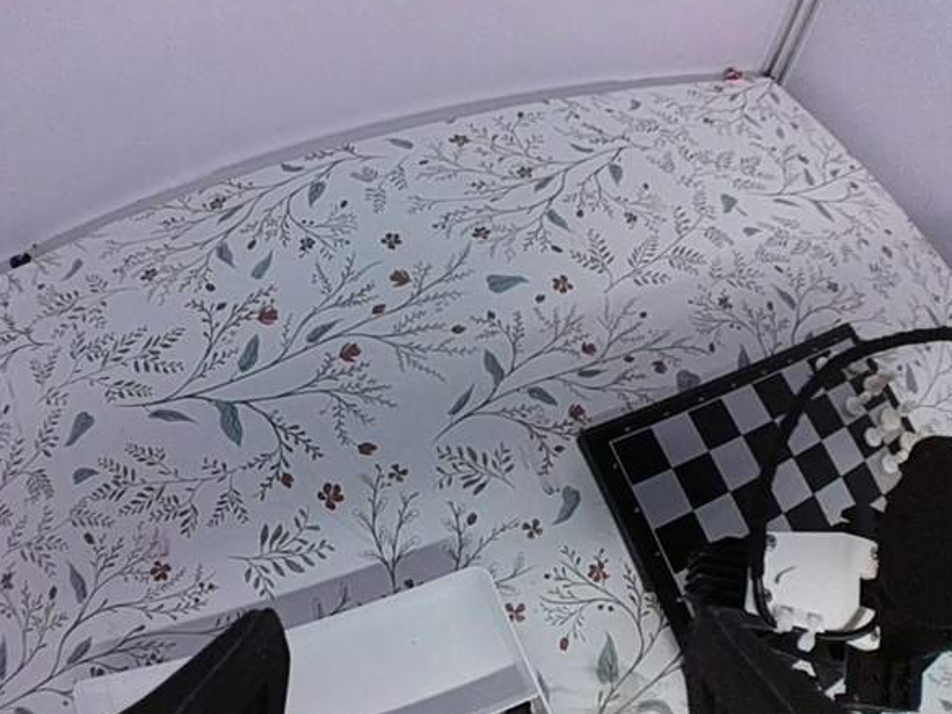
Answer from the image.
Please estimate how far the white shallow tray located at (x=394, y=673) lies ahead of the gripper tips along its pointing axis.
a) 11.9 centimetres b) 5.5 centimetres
a)
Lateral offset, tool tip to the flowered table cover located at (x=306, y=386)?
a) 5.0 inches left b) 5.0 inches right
a)
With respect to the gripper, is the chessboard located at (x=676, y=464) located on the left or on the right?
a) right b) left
a)
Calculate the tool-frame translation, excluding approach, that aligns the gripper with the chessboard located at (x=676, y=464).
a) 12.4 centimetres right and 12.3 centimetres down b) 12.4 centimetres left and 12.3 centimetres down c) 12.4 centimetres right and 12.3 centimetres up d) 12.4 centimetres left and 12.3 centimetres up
a)
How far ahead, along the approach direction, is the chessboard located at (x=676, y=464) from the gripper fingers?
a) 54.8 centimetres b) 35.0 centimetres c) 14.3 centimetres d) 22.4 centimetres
d)
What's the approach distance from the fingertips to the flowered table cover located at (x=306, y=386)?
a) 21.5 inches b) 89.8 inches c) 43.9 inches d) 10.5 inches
d)
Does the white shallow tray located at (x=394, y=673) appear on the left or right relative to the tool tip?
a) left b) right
a)
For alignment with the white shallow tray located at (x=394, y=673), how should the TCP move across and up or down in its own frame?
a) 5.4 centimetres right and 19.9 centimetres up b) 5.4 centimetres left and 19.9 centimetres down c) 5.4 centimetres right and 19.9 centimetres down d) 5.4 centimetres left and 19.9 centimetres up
b)
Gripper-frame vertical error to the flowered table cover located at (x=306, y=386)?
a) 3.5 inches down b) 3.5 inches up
a)
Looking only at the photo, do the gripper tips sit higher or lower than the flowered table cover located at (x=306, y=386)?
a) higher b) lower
b)
